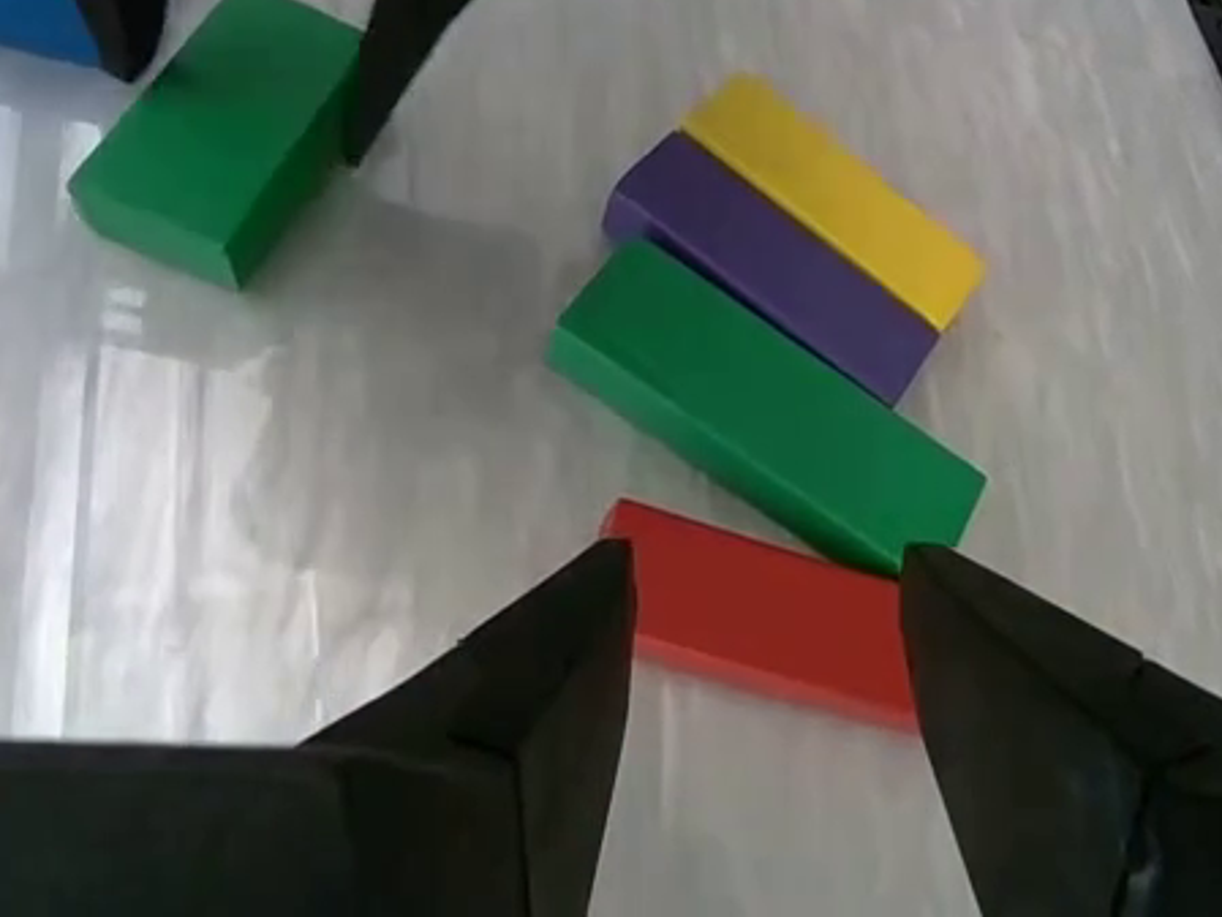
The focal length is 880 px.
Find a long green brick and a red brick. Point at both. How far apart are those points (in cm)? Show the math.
Long green brick: pixel (763, 428), depth ≈ 16.9 cm
Red brick: pixel (752, 616), depth ≈ 15.1 cm
Difference across the image ≈ 3.3 cm
Depth difference = 16.9 - 15.1 = 1.8 cm
Distance = sqrt(difference across the image^2 + depth difference^2) = sqrt(3.3^2 + 1.8^2) = 3.8 cm
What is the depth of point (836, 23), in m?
0.249
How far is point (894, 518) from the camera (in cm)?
16.8
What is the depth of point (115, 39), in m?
0.168
